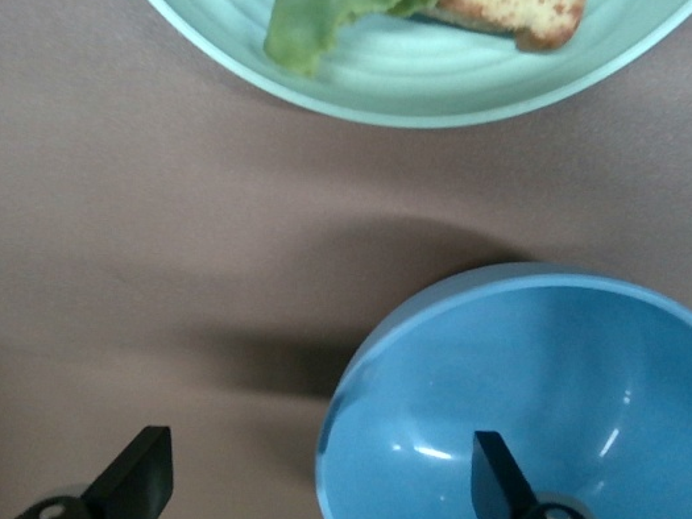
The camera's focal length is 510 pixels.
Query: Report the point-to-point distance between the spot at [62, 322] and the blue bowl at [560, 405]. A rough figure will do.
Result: around 20 centimetres
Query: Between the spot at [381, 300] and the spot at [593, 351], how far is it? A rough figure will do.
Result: around 8 centimetres
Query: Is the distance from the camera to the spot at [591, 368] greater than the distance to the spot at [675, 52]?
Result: yes
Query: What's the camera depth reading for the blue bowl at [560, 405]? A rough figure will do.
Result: around 20 centimetres
